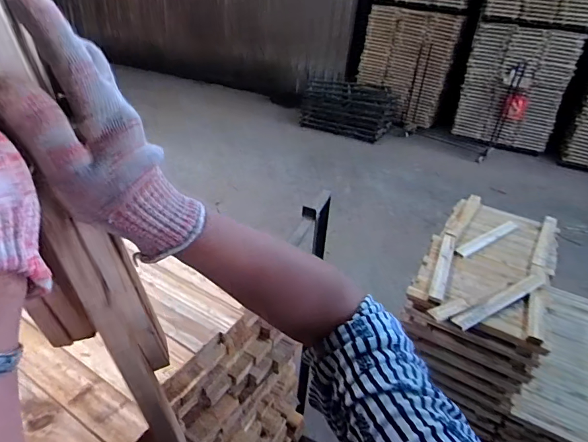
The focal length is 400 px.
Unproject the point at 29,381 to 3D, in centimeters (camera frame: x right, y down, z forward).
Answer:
(-28.4, 17.2, 42.9)

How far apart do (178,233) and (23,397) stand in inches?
11.60

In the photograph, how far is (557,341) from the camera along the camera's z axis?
1.71 meters

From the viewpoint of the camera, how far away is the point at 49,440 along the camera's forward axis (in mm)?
381

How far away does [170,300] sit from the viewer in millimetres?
548

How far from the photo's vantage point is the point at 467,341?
4.857ft

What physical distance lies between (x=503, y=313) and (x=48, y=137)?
153.9 cm

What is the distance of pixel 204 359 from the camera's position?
0.48 metres

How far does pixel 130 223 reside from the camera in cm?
26.2

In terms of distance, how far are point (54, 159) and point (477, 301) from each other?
151.6 cm

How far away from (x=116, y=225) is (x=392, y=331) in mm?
242

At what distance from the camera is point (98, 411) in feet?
1.34

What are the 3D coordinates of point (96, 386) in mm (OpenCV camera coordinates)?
(-214, 179, 431)

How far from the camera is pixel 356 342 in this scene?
34.4 cm

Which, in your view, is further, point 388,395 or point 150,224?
point 388,395

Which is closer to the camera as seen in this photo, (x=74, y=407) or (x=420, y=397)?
(x=420, y=397)

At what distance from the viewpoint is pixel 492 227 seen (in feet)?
6.33

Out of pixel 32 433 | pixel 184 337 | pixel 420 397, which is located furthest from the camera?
pixel 184 337

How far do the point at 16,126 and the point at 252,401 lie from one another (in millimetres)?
574

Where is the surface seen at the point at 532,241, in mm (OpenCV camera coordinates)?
(1085, 95, 1819)

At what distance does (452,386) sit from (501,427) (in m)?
0.23

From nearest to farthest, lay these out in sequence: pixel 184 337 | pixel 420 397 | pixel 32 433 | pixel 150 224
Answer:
1. pixel 150 224
2. pixel 420 397
3. pixel 32 433
4. pixel 184 337
